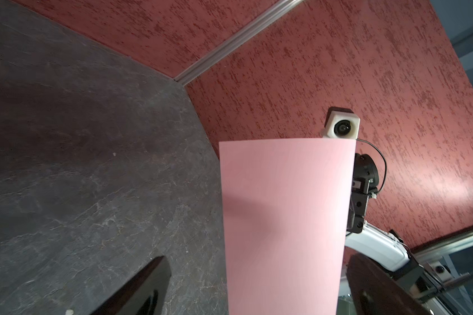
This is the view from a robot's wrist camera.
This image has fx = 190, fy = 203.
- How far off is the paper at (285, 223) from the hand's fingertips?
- 2.4 centimetres
